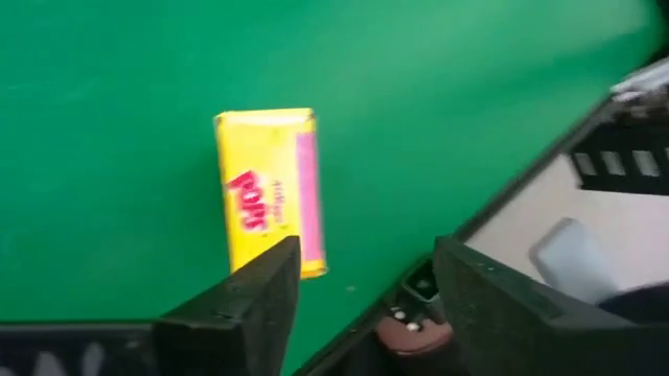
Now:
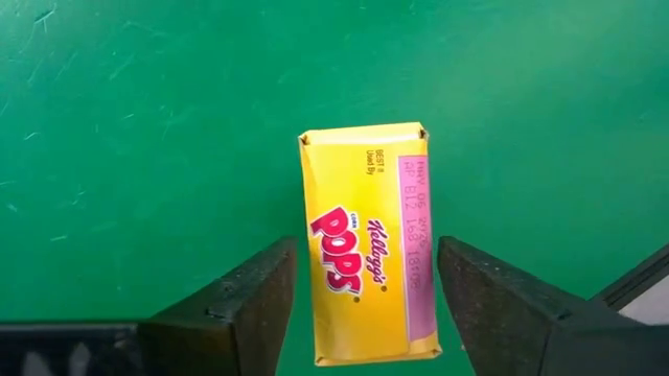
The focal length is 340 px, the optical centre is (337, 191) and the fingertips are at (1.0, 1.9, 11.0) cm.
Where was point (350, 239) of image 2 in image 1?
[258, 193]
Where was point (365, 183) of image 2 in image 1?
[269, 152]
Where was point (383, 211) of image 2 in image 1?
[282, 172]
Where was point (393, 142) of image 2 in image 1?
[290, 123]
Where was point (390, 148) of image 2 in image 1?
[288, 127]
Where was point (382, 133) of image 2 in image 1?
[281, 115]
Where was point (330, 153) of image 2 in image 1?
[241, 130]
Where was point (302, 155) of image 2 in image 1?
[217, 131]
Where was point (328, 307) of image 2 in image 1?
[244, 242]
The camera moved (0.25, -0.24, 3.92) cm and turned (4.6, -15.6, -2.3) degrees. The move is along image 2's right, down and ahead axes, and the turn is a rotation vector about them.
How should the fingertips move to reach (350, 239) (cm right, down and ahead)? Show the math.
Same point in image 1: (258, 193)
Lens distortion: small
Without the rotation = (258, 193) rotated by (-4.6, 15.6, 2.3) degrees = (351, 219)
Disparity in y = 219 - 239 = -20 px
Pixels from centre = 219 - 191 = 28 px
Depth = (focal length · move down - pixels from centre · move ahead) / disparity = (340 · (-0.24) - 28 · 3.92) / (-20) = (-81.6 - 109.76) / (-20) = -191.36 / (-20) = 9.6 cm
Right of the camera = (x - centre x) · depth / focal length = (350 - 337) · 9.6 / 340 = 0.4 cm
Down from the camera = (y - centre y) · depth / focal length = (239 - 191) · 9.6 / 340 = 1.4 cm
Offset = (right, down, depth) - fingertips = (0.4, 1.4, 9.6) - (1.0, 1.9, 11.0) = (-0.6, -0.5, -1.4) cm
Between the fingers? yes
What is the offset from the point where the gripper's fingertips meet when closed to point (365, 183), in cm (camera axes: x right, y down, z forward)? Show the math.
Same point in image 1: (269, 152)
Lens distortion: small
Without the rotation = (269, 152) rotated by (-4.6, 15.6, 2.3) degrees = (364, 179)
Disparity in y = 179 - 183 = -4 px, too small to triangulate
Estimated depth ≈ 9.9 cm
Right of the camera = (x - centre x) · depth / focal length = (365 - 337) · 9.9 / 340 = 0.8 cm
Down from the camera = (y - centre y) · depth / focal length = (183 - 191) · 9.9 / 340 = -0.2 cm
Offset = (right, down, depth) - fingertips = (0.8, -0.2, 9.9) - (1.0, 1.9, 11.0) = (-0.2, -2.1, -1.1) cm
Between the fingers? no
